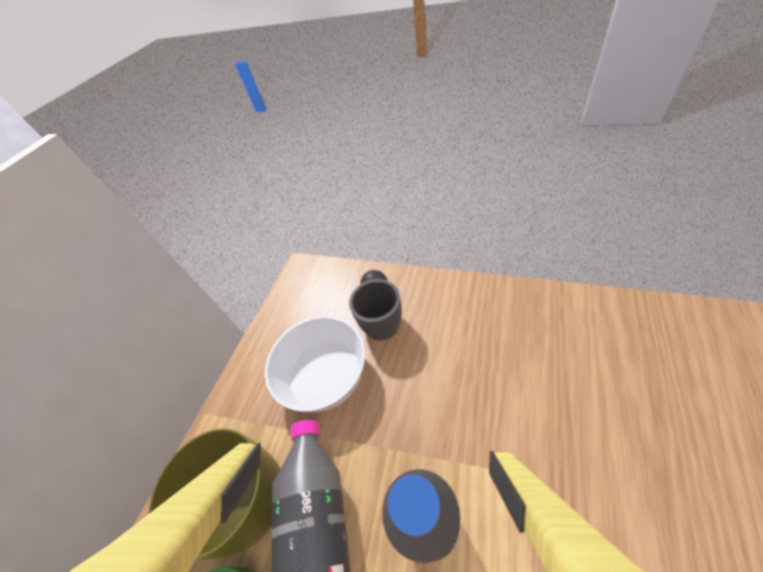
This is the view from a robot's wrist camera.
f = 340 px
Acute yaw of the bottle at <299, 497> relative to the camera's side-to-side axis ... 79°
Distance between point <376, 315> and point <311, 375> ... 123 mm
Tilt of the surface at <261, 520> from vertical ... 3°
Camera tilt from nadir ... 39°
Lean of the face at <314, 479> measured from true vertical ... 61°
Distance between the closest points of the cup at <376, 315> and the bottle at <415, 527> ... 179 mm
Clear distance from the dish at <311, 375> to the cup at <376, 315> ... 8 mm
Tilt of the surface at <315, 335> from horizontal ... 69°
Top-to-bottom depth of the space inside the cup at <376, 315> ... 60 mm
